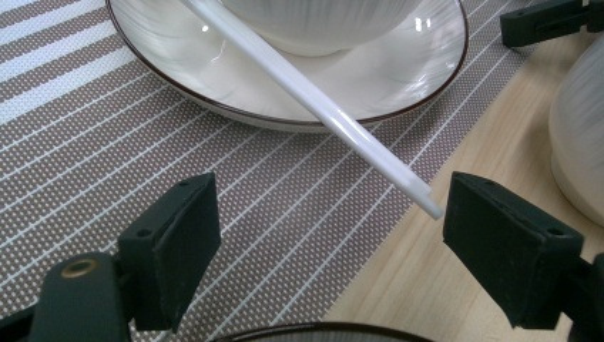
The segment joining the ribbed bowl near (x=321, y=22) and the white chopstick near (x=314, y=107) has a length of 0.04 m.
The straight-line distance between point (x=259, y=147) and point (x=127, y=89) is 0.07 m.
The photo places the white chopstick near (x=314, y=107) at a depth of 0.09 m.
